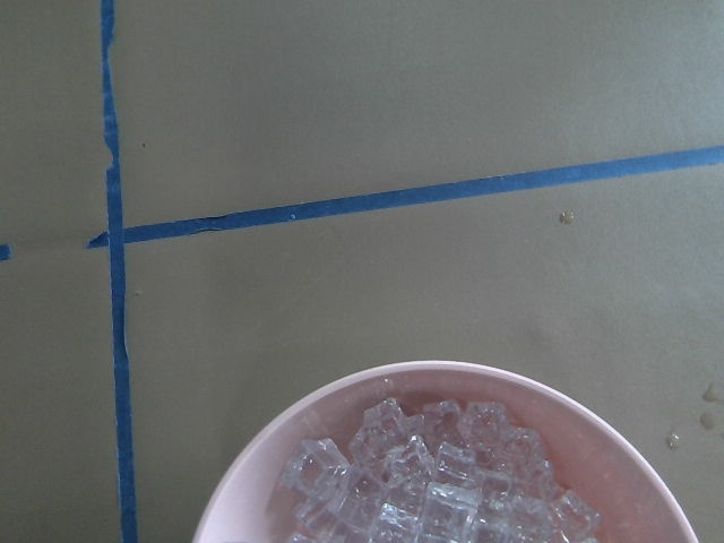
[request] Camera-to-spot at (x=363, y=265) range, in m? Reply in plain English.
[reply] The scene depth at the spot at (x=363, y=265) is 0.316 m.
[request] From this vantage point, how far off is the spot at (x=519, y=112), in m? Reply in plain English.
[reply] Looking through the camera, the spot at (x=519, y=112) is about 0.319 m away.
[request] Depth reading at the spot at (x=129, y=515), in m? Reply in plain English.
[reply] The estimated depth of the spot at (x=129, y=515) from the camera is 0.309 m.
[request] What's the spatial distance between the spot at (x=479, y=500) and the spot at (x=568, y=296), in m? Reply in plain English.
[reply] Measured in 3D, the distance from the spot at (x=479, y=500) to the spot at (x=568, y=296) is 0.125 m.
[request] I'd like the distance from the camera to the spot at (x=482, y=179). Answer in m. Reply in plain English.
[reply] The spot at (x=482, y=179) is at a depth of 0.316 m.
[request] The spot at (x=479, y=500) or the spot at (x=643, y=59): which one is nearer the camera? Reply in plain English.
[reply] Comparing the spot at (x=479, y=500) with the spot at (x=643, y=59), the nearer to the camera is the spot at (x=479, y=500).
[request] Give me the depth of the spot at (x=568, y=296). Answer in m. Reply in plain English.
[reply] From the look of it, the spot at (x=568, y=296) is 0.303 m from the camera.
